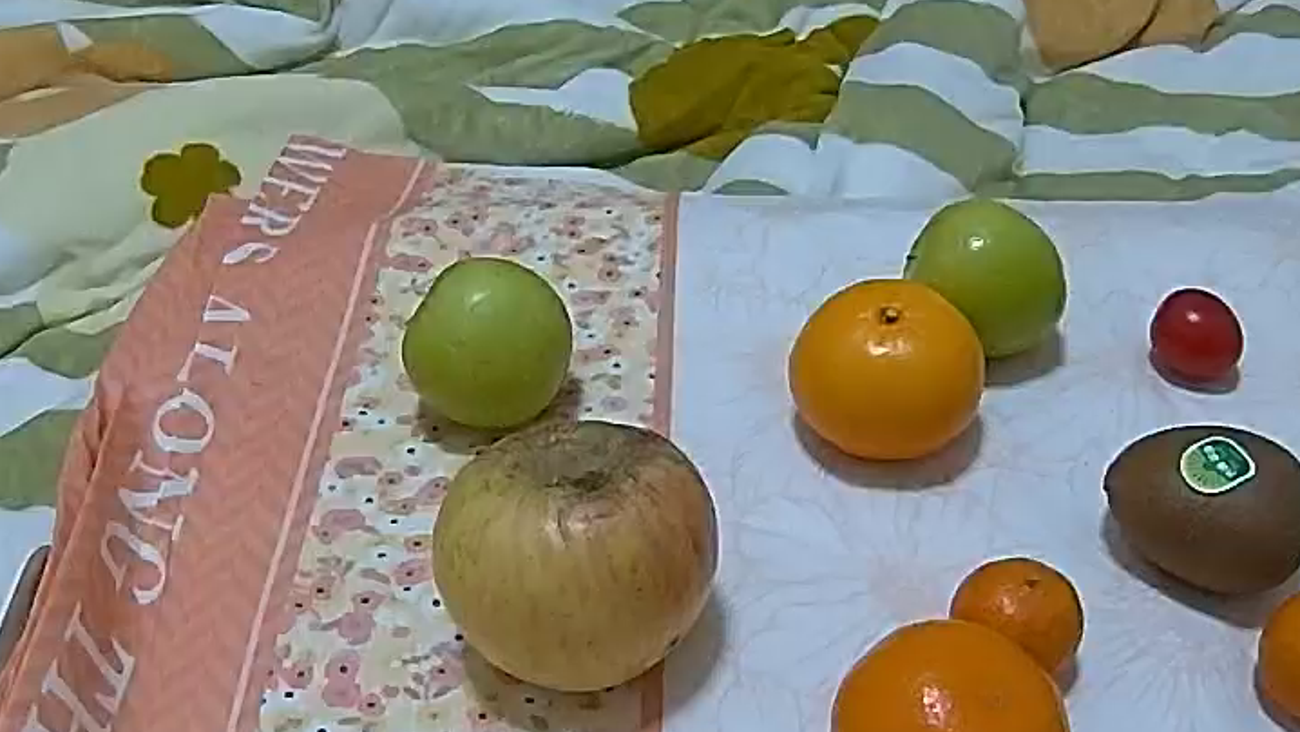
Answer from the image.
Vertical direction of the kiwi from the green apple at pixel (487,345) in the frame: down
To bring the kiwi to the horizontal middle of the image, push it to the left.
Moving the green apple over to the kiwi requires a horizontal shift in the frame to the right.
